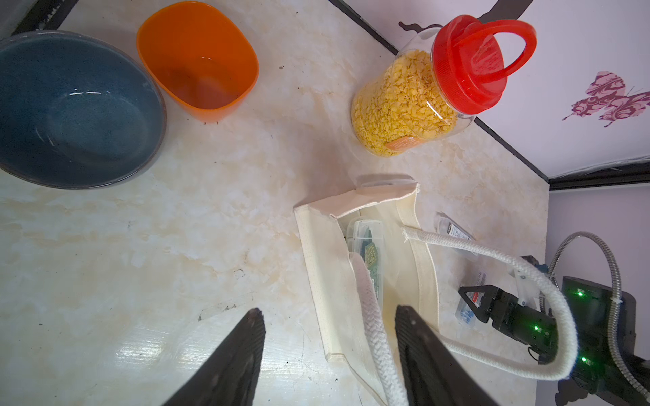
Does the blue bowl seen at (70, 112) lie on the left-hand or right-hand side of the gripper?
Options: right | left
left
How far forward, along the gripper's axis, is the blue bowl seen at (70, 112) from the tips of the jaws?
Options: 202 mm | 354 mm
202 mm
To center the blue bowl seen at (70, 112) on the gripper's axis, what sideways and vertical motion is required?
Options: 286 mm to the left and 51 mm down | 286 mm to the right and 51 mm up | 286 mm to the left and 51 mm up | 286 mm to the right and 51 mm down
286 mm to the left and 51 mm up
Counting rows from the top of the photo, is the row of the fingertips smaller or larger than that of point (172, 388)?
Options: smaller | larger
smaller
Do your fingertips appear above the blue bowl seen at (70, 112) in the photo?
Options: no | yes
no
